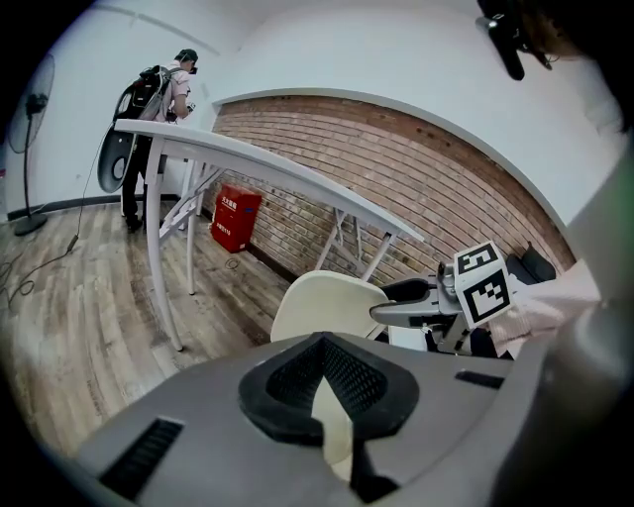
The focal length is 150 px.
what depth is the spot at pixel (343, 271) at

101.7 centimetres

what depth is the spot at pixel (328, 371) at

9.2 centimetres

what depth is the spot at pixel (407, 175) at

73.7 centimetres

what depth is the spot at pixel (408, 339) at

45.3 centimetres

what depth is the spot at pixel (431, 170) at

67.4 centimetres

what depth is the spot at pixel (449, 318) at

15.0 centimetres

